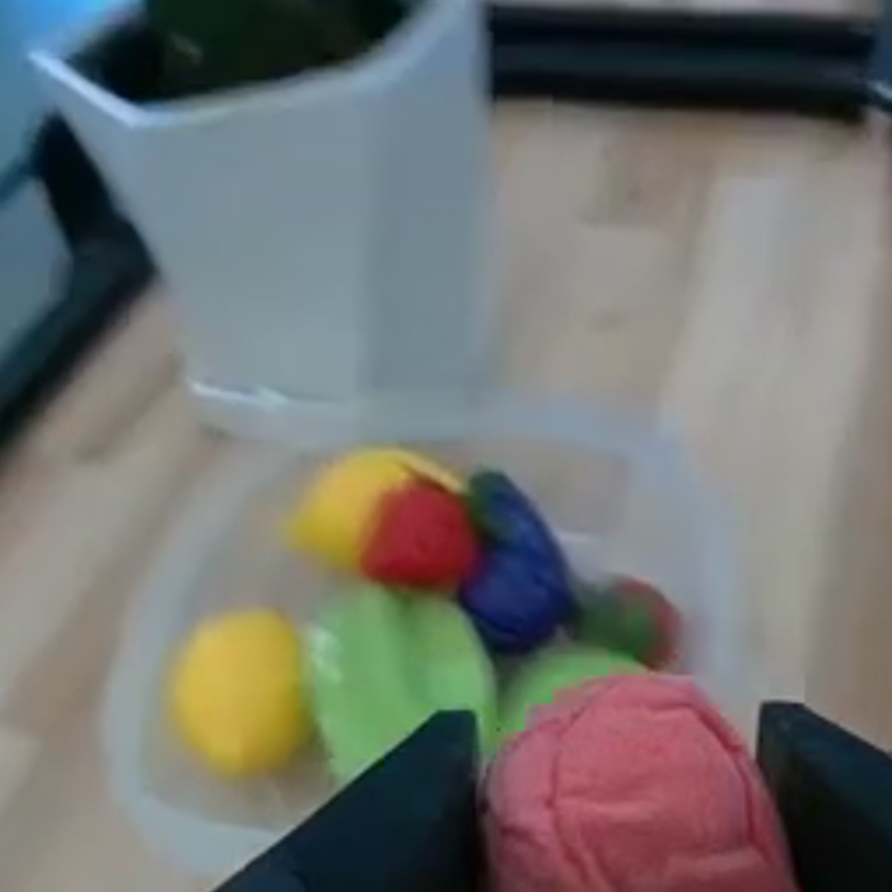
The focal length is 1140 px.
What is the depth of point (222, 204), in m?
0.358
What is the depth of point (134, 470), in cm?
44.1
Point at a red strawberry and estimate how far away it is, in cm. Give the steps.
Location: (421, 547)
Edge pixels: (376, 521), (476, 554)
Size in the image = sqrt((476 - 376)^2 + (554 - 521)^2) = 105 px
Actual size ≈ 3.1 cm
Distance = focal length * actual size / size in the image = 1140 * 3.1 / 105 = 33.7 cm
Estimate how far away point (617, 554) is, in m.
0.387
